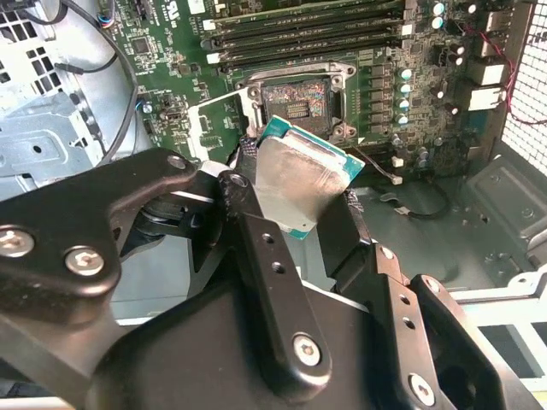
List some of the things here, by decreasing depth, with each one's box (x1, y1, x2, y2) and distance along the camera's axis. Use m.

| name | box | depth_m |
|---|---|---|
| black cable | [373, 180, 451, 220] | 0.323 |
| black cable | [55, 53, 118, 75] | 0.290 |
| green computer motherboard | [111, 0, 491, 175] | 0.287 |
| red wire | [464, 27, 547, 126] | 0.254 |
| black cable | [18, 0, 68, 26] | 0.251 |

